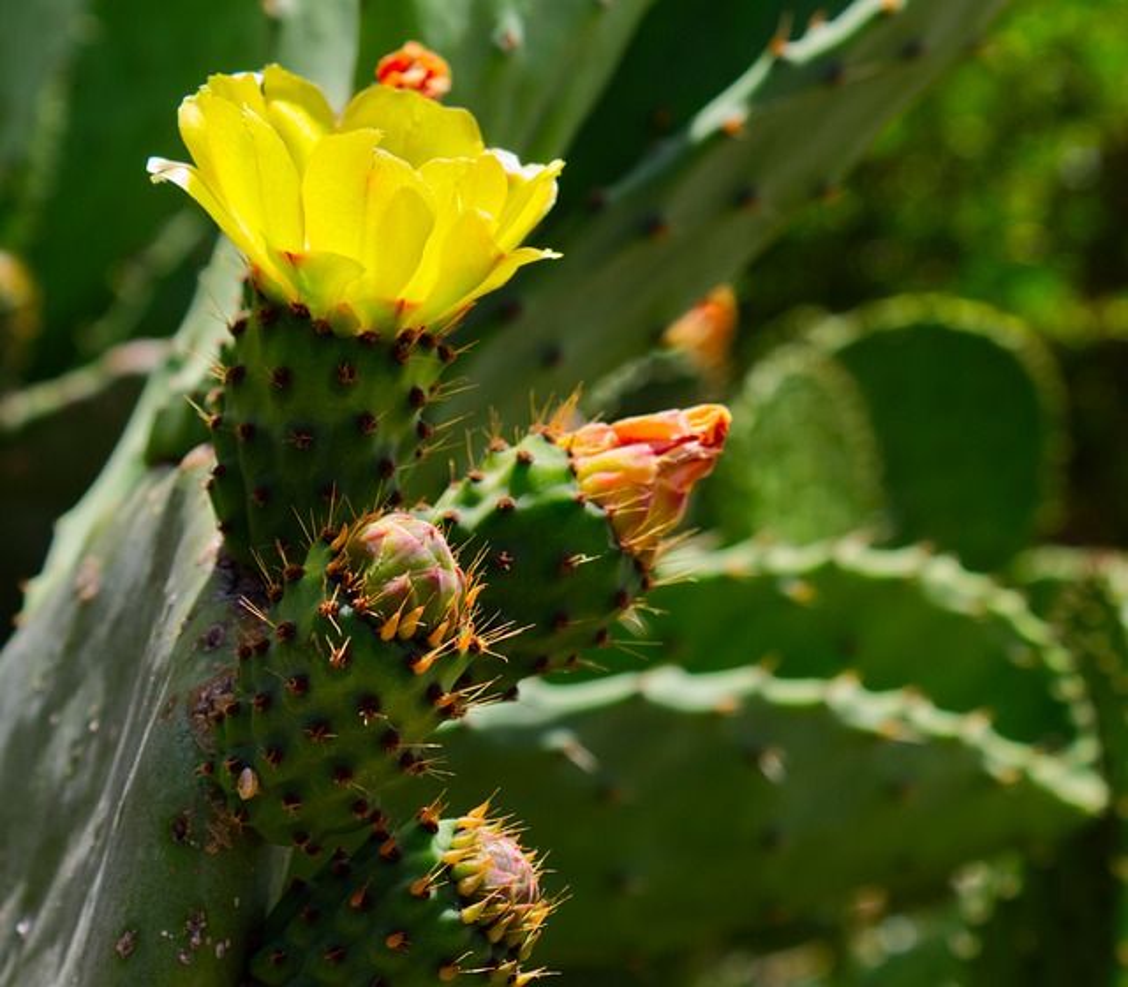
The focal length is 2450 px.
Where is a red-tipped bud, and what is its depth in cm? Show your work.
Pixel: (647, 467)
Edges: (596, 503), (727, 411)
Span in pixels = sqrt((727 - 596)^2 + (503 - 411)^2) = 160 px
Physical span: about 2.8 cm
Distance from the camera = focal length * physical span / span in pixels = 2450 * 2.8 / 160 = 42.9 cm
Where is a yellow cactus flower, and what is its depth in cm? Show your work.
Pixel: (360, 200)
Edges: (155, 157), (554, 256)
Span in pixels = sqrt((554 - 155)^2 + (256 - 157)^2) = 411 px
Physical span: about 6.8 cm
Distance from the camera = focal length * physical span / span in pixels = 2450 * 6.8 / 411 = 40.5 cm
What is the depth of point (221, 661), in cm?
43.2
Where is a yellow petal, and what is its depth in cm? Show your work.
Pixel: (367, 212)
Edges: (337, 134), (399, 293)
Span in pixels = sqrt((399 - 337)^2 + (293 - 134)^2) = 171 px
Physical span: about 2.8 cm
Distance from the camera = focal length * physical span / span in pixels = 2450 * 2.8 / 171 = 40.1 cm
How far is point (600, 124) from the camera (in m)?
0.590
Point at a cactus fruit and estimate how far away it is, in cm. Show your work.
Pixel: (342, 686)
Edges: (258, 831), (434, 531)
Span in pixels = sqrt((434 - 258)^2 + (831 - 531)^2) = 348 px
Physical span: about 5.6 cm
Distance from the camera = focal length * physical span / span in pixels = 2450 * 5.6 / 348 = 39.4 cm
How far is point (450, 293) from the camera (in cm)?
41.0
